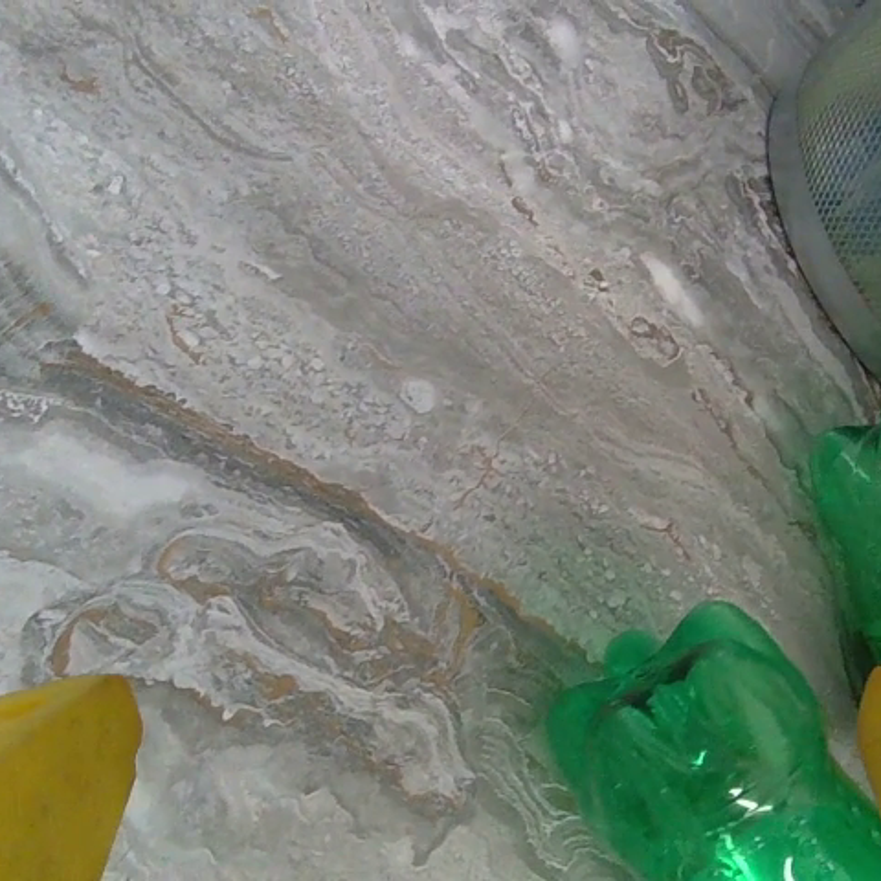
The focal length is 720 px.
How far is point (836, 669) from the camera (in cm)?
24.1
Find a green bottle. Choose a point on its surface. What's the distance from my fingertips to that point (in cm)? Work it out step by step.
Where the fingertips would meet: pixel (494, 712), depth ≈ 9.3 cm
Green bottle: pixel (692, 760), depth ≈ 15.5 cm
Ahead = object depth - fingertip depth = 15.5 - 9.3 = 6.2 cm
Right of the fingertips ≈ 4.4 cm
Down from the fingertips ≈ 3.4 cm
Distance = √(ahead² + right² + down²) = √(6.2² + 4.4² + 3.4²) = 8.3 cm
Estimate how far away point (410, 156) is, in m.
0.228
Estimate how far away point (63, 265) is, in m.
0.171
